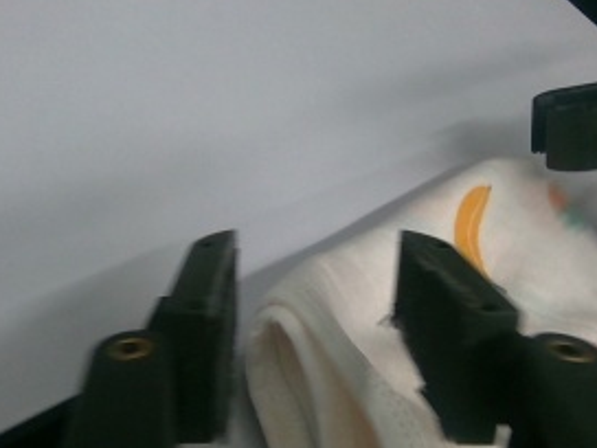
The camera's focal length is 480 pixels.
Question: Measure how much further back the cloth at (514, 262) is relative to the spot at pixel (102, 187).
Answer: 0.038 m.

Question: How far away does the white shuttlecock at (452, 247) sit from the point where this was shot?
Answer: Not in frame.

